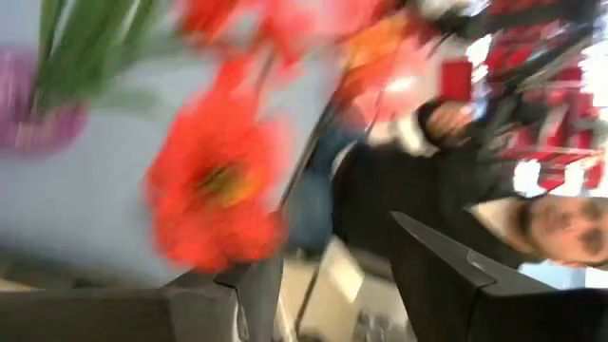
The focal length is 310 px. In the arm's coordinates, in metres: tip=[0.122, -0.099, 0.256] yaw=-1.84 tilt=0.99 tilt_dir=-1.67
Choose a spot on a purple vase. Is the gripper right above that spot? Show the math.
Purple vase: at (30, 136)
Going straight down, the gripper lands at: (55, 161)
Gap right in the image ≈ -0.013 m
Gap up in the image ≈ 0.022 m
Image right, in the arm's axes = (cos(yaw), sin(yaw)) = (cos(-1.84), sin(-1.84)) = (-0.266, -0.964)
Image up, in the arm's axes = (-sin(yaw), cos(yaw)) = (0.964, -0.266)
Move = gap right × image right + gap up × image up = -0.013 × (-0.266, -0.964) + 0.022 × (0.964, -0.266) = (0.025, 0.007) m
Goal = tip + move = (0.122, -0.099) + (0.025, 0.007) = (0.147, -0.092) m
Length of the move = √(0.025² + 0.007²) = 0.026 m
Lined up (within 0.02 m)? 0.026 ≥ 0.02, so no
